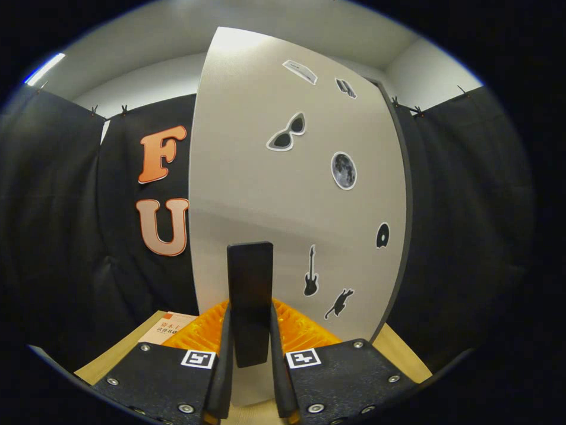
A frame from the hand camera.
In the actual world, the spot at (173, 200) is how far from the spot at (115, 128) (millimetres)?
~765 mm.
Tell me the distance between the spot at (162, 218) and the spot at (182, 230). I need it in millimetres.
~125 mm.
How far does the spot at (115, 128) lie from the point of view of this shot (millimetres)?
~757 mm.
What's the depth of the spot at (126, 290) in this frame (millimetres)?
~730 mm.
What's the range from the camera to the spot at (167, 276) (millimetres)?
~783 mm.
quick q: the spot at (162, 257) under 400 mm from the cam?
Nope.
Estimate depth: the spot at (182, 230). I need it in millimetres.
~781 mm.
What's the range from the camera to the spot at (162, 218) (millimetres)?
~777 mm.
